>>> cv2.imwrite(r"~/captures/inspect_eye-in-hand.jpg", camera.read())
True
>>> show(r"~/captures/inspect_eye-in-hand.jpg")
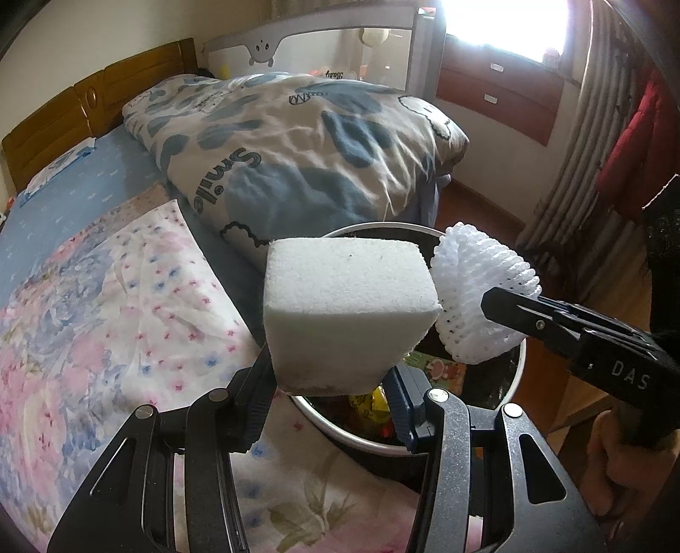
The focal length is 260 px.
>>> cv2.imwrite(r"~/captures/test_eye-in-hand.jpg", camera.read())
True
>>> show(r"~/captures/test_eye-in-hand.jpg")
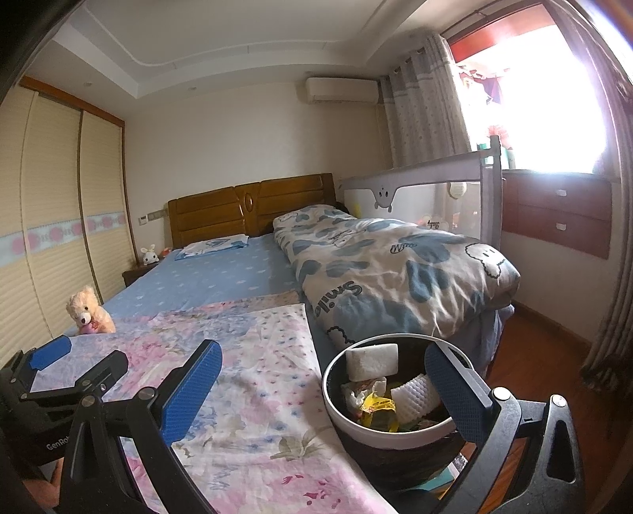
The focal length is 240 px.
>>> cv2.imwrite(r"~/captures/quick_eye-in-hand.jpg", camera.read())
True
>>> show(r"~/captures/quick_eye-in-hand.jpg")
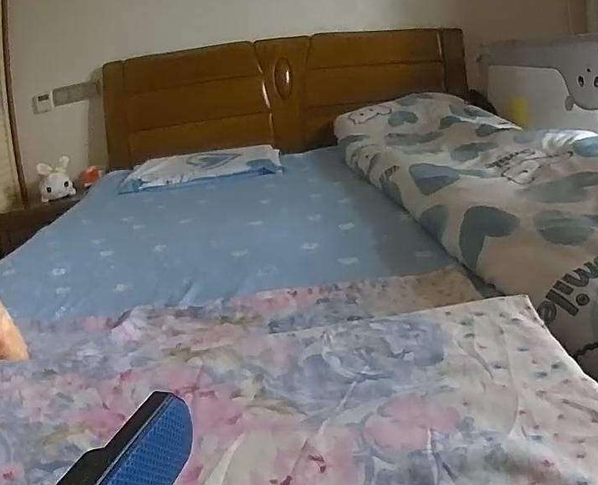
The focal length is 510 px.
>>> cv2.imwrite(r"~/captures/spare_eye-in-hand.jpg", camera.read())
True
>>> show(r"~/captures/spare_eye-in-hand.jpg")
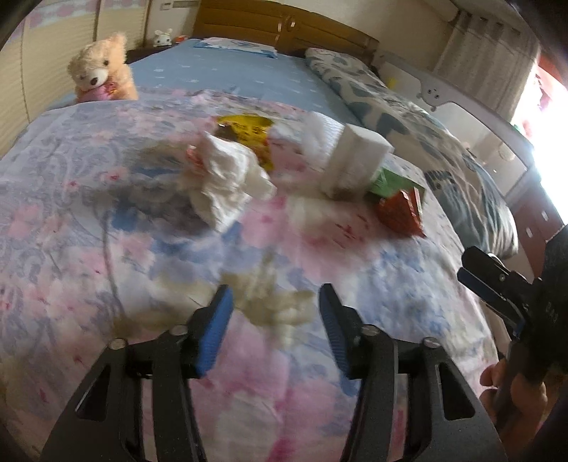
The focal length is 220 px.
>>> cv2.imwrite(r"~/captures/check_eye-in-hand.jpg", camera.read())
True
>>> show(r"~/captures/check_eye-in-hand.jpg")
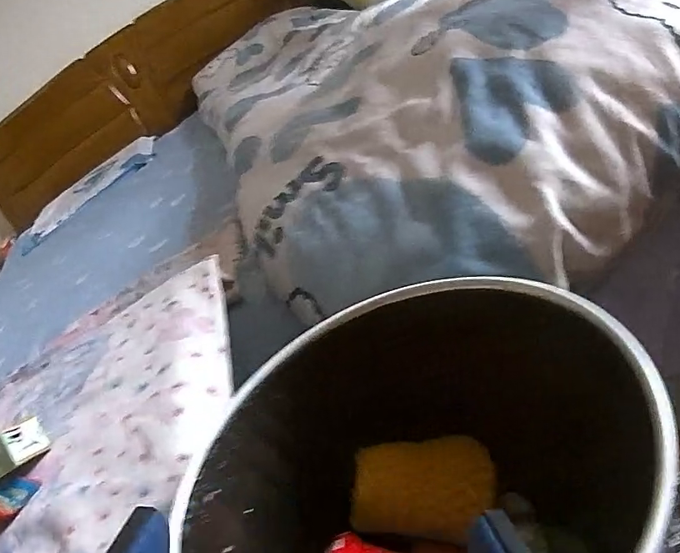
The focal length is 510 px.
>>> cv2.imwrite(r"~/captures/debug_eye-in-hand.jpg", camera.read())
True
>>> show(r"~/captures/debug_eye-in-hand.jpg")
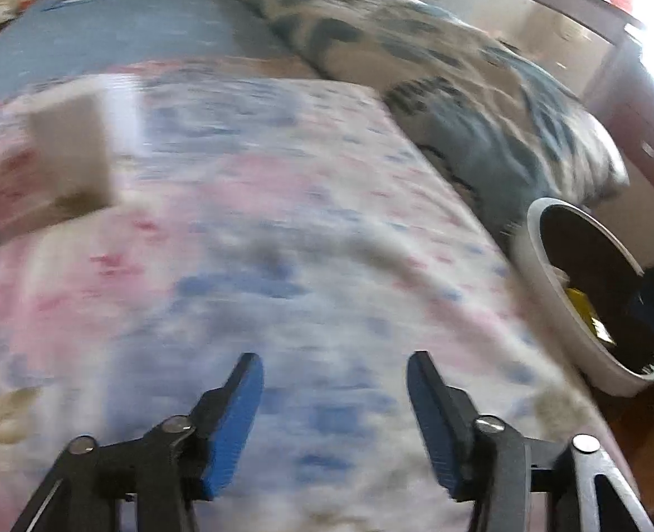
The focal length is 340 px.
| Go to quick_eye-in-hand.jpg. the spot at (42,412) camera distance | 17.4 in |
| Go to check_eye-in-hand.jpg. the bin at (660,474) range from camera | 4.8 in |
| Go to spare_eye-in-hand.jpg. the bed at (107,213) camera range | 5.8 in |
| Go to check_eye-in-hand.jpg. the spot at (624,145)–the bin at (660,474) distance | 11.6 in |
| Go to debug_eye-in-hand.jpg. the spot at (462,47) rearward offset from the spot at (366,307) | 15.2 in |
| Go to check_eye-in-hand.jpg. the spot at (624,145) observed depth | 13.3 in |
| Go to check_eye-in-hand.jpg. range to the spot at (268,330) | 18.6 in |
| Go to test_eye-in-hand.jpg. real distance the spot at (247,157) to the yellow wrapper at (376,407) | 100.7 in |
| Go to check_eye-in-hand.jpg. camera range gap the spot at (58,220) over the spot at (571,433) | 63.8 in |
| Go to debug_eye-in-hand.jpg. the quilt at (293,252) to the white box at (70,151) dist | 5.5 in |
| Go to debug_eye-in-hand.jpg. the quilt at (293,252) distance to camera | 7.5 in |
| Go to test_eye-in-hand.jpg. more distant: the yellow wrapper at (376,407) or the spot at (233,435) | the yellow wrapper at (376,407) |
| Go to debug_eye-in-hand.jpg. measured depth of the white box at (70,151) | 5.4 in |
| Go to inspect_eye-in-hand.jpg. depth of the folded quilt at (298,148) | 15.0 in |
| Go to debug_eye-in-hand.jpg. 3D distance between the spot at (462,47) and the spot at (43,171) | 28.8 in |
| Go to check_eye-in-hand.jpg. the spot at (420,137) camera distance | 17.0 in |
